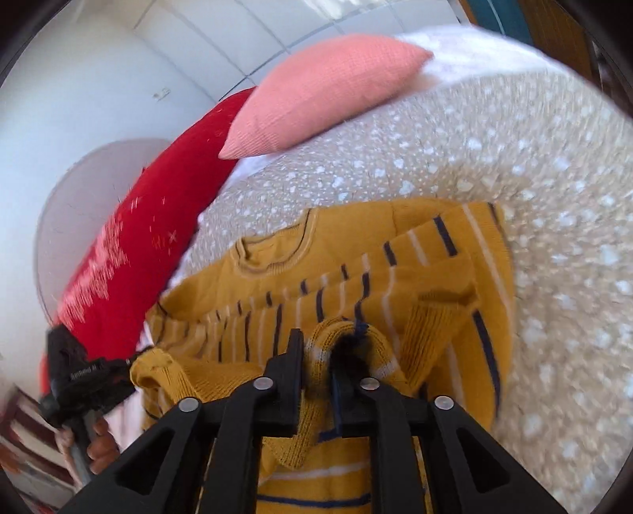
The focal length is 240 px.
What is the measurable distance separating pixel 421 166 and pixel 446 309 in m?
0.169

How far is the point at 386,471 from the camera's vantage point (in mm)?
42

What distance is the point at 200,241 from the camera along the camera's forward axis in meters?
0.489

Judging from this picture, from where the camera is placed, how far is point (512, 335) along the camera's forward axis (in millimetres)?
98

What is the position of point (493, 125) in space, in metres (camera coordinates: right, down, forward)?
(0.198, -0.160, 0.172)

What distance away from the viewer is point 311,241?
24.0 centimetres

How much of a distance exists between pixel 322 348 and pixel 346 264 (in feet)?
0.364

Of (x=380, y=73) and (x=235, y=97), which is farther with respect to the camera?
(x=235, y=97)

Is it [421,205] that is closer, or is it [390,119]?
[421,205]

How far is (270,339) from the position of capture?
190mm

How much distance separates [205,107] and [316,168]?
2.021 m

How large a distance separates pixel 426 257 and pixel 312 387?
0.341 feet

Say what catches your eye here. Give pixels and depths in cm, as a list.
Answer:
- pink pillow (325, 91): 30.8 cm
- red cushion (158, 221): 47.3 cm
- sweater (356, 253): 20.0 cm

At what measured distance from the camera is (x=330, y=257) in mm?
217

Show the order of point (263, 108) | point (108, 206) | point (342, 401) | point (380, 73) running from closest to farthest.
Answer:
point (342, 401) < point (380, 73) < point (263, 108) < point (108, 206)

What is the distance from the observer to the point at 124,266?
16.57 inches

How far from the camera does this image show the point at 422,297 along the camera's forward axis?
12.3 centimetres

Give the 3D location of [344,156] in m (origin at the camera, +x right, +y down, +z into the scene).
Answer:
(0.044, -0.160, 0.309)
